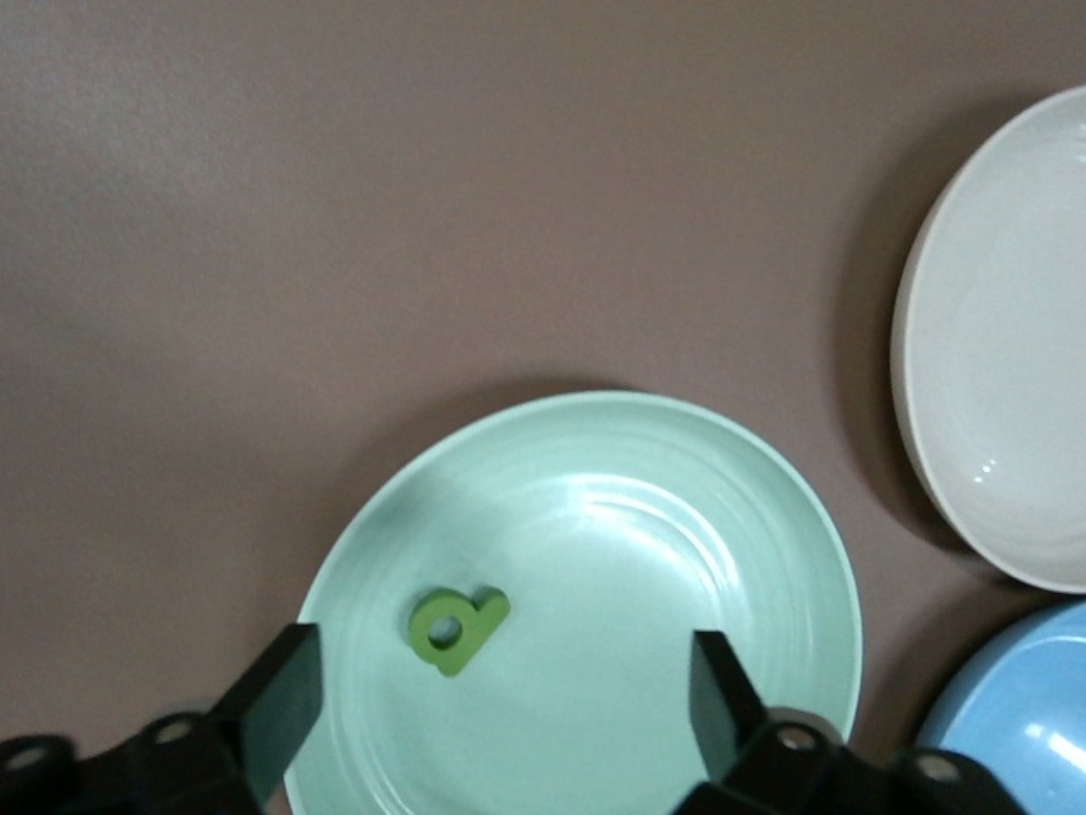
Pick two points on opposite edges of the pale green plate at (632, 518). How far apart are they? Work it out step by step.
True span ≈ 18.5 cm
Edges: (306, 603), (857, 603)
Apparent span = 857 − 306 = 551 px
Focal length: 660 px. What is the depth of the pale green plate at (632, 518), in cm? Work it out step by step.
Depth = focal length × true span / apparent span = 660 × 18.5 / 551 = 22.2 cm
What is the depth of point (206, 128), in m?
0.20
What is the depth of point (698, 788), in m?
0.09
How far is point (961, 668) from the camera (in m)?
0.28
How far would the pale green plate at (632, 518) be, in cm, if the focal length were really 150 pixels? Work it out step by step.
Depth = focal length × true span / apparent span = 150 × 18.5 / 551 = 5.0 cm
